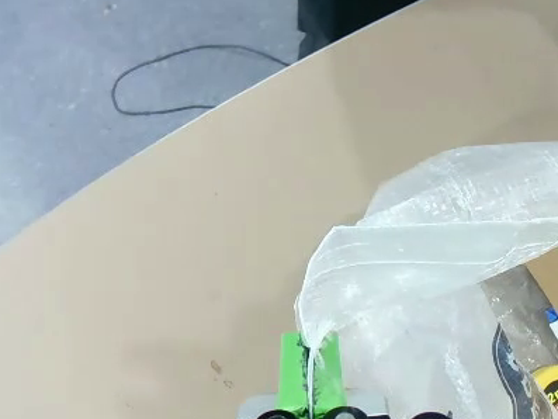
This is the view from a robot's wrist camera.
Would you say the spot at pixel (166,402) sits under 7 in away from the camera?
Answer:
No
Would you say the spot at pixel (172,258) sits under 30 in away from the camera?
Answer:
Yes
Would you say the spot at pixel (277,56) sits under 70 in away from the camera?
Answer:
Yes
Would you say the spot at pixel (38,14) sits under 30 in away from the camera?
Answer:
No
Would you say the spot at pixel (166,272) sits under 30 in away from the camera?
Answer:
Yes
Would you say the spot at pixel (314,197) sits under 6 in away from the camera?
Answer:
No
